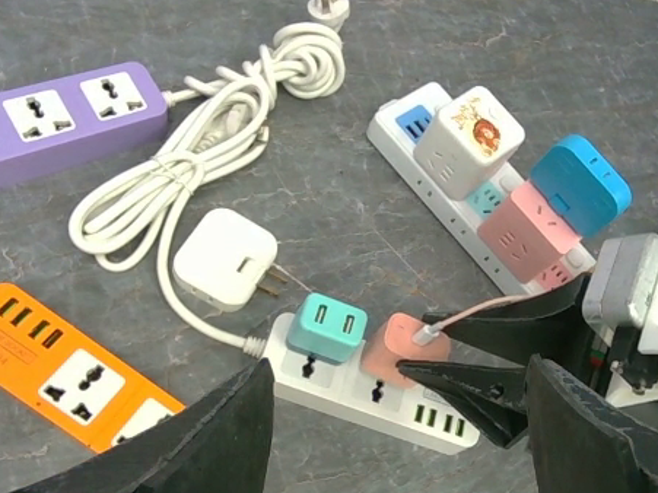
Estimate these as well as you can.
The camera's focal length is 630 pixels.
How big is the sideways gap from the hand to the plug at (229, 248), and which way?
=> The left-right offset of the plug at (229, 248) with respect to the end effector is 12 centimeters left.
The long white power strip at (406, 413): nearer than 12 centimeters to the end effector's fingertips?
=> no
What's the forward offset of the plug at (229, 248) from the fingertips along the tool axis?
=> Measured along the approach axis, the fingertips are short of the plug at (229, 248) by 23 centimeters.
